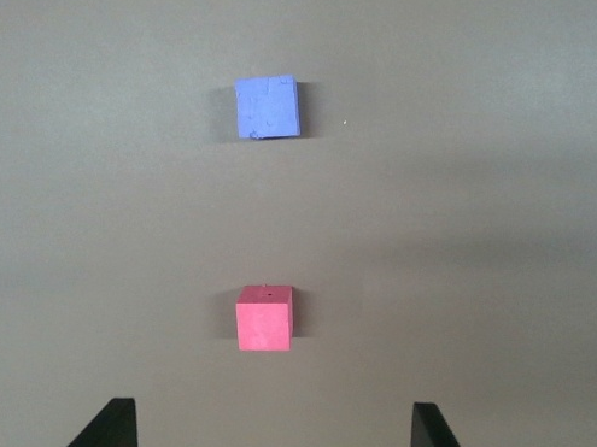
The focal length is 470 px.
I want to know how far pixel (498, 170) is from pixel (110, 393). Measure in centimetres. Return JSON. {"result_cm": 57.4}
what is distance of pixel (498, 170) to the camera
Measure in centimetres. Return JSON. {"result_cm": 53.7}
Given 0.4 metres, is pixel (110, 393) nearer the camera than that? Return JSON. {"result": false}
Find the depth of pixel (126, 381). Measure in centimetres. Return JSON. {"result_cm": 61.8}
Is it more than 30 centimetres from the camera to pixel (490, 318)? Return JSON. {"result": true}
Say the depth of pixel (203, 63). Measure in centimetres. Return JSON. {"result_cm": 53.4}
